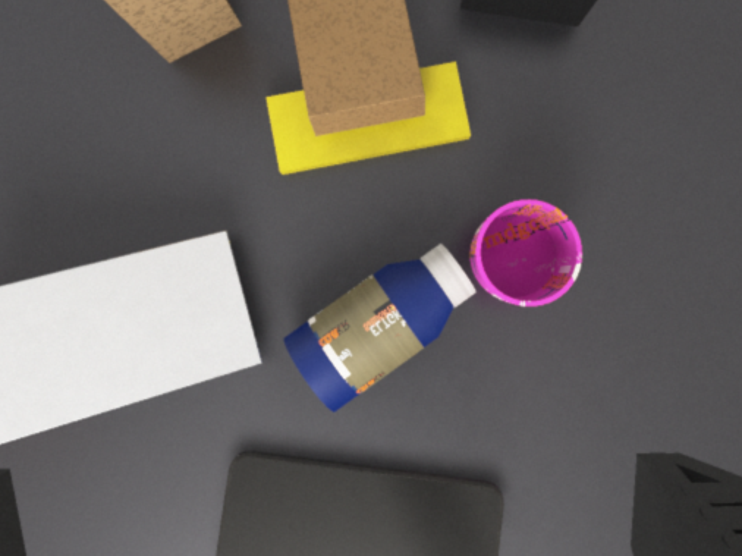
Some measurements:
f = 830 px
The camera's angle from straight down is 2 deg.
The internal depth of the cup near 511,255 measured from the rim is 4.5 centimetres.
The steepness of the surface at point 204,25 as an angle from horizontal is 90 deg.
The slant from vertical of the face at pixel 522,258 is 90 deg.
